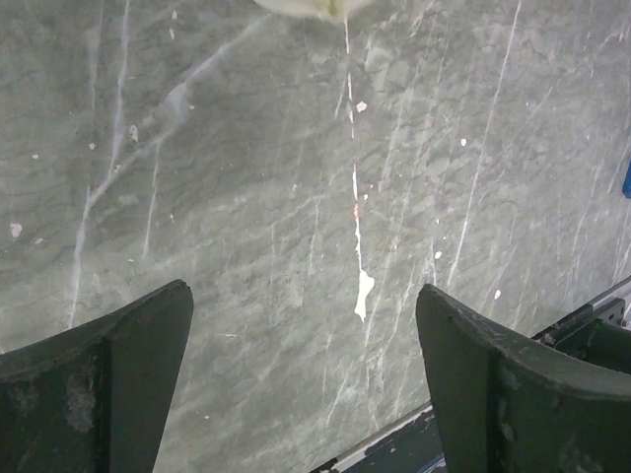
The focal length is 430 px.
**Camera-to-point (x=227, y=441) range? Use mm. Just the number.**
266

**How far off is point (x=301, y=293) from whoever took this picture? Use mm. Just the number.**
280

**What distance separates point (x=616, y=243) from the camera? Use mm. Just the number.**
566

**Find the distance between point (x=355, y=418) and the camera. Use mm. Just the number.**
329

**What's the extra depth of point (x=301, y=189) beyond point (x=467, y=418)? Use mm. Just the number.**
170

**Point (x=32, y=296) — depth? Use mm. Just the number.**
194

